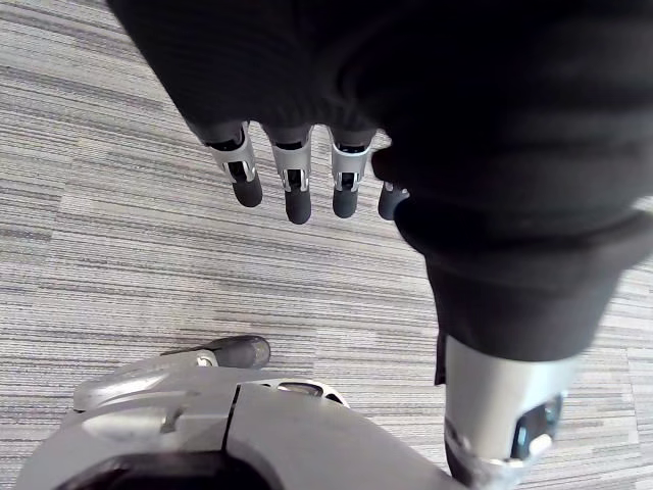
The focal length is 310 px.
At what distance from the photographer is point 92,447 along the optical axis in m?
0.13

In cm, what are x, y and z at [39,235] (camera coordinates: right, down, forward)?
(-46.8, -3.0, 48.8)

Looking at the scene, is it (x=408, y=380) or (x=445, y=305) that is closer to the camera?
(x=445, y=305)

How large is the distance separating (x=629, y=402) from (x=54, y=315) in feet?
4.43

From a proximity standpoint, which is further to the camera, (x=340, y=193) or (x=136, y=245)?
(x=136, y=245)

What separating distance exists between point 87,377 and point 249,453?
1.746 feet

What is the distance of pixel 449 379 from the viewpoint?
83mm

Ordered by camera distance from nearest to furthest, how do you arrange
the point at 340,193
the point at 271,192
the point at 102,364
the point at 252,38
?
the point at 252,38 < the point at 340,193 < the point at 102,364 < the point at 271,192

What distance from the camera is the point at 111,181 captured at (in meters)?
0.53

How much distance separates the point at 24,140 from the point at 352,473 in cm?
70.1

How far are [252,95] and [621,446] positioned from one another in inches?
47.88

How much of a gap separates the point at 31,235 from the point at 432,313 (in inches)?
29.41

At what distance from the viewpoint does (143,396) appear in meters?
0.17

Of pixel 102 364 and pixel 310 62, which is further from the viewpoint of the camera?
pixel 102 364

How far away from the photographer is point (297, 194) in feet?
0.63

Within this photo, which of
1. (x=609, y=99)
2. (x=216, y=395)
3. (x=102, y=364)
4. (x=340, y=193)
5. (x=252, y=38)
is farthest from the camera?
(x=102, y=364)

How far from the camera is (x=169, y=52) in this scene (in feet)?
0.25

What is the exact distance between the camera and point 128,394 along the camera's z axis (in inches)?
10.18

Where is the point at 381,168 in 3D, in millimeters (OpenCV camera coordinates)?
(12, -22, 81)

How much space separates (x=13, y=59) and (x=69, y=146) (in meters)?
0.18

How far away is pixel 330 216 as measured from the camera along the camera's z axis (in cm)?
65.4

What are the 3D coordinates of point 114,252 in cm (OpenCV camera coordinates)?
(-36.8, -0.3, 51.7)

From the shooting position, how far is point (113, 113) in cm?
54.8
